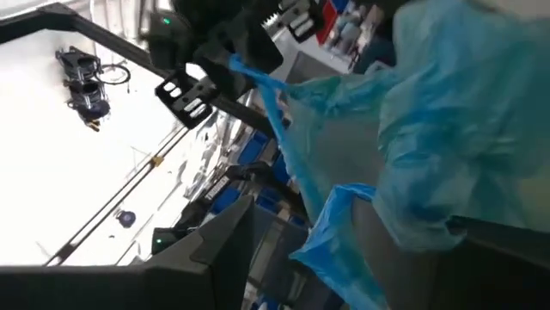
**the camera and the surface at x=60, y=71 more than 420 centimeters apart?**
no

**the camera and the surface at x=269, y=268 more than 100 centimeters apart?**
yes

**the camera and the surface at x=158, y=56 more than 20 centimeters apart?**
yes

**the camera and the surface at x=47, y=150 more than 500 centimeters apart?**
no

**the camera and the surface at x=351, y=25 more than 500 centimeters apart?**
no

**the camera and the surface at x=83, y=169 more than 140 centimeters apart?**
yes

